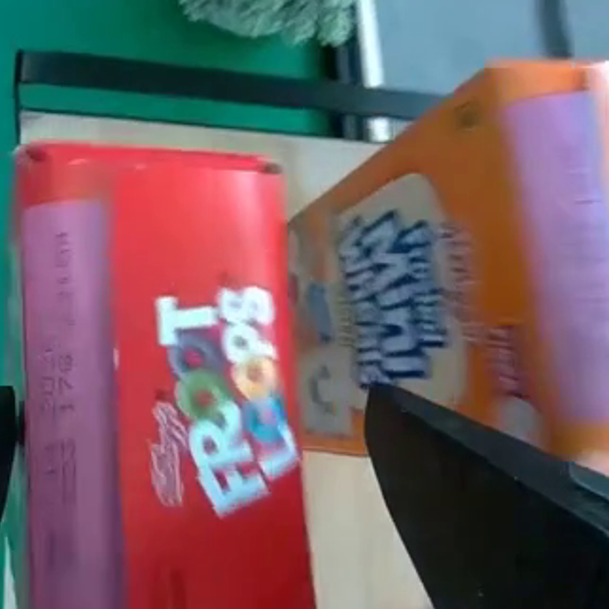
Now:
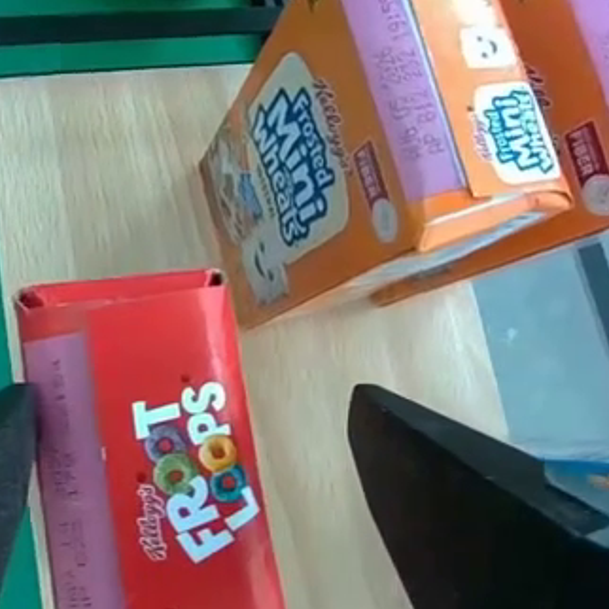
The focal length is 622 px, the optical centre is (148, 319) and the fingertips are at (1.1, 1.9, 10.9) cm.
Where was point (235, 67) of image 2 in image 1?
[310, 141]
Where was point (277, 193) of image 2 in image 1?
[357, 325]
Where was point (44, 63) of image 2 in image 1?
[98, 103]
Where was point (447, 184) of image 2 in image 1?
out of view
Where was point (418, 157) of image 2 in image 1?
[586, 364]
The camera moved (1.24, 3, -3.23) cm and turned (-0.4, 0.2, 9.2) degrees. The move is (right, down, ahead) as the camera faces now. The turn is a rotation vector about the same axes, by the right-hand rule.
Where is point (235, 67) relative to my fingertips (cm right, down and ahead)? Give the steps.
Match in image 1: (310, 141)
Lens distortion: small
With the camera's turn undone = (310, 141) rotated by (0.4, -0.2, -9.2) degrees = (277, 113)
Parallax in y = 113 - 67 = 46 px
Pixels from centre = 113 - 319 = -206 px
Depth = (focal length * move down - pixels from centre * move ahead) / parallax = (622 * 3 - (-206) * (-3.23)) / 46 = (1866 - 665.38) / 46 = 1200.62 / 46 = 26.1 cm
Right of the camera = (x - centre x) * depth / focal length = (235 - 148) * 26.1 / 622 = 3.7 cm
Down from the camera = (y - centre y) * depth / focal length = (67 - 319) * 26.1 / 622 = -10.6 cm
Offset = (right, down, depth) - fingertips = (3.7, -10.6, 26.1) - (1.1, 1.9, 10.9) = (2.6, -12.5, 15.2) cm
Is that point where the fingertips would close? no
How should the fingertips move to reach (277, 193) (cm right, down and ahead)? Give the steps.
Match in image 1: (357, 325)
Lens distortion: small
With the camera's turn undone = (357, 325) rotated by (0.4, -0.2, -9.2) degrees = (353, 287)
Parallax in y = 287 - 193 = 94 px
Pixels from centre = 287 - 319 = -32 px
Depth = (focal length * move down - pixels from centre * move ahead) / parallax = (622 * 3 - (-32) * (-3.23)) / 94 = (1866 - 103.36) / 94 = 1762.64 / 94 = 18.8 cm
Right of the camera = (x - centre x) * depth / focal length = (277 - 148) * 18.8 / 622 = 3.9 cm
Down from the camera = (y - centre y) * depth / focal length = (193 - 319) * 18.8 / 622 = -3.8 cm
Offset = (right, down, depth) - fingertips = (3.9, -3.8, 18.8) - (1.1, 1.9, 10.9) = (2.8, -5.7, 7.9) cm
Is that point where the fingertips would close? no
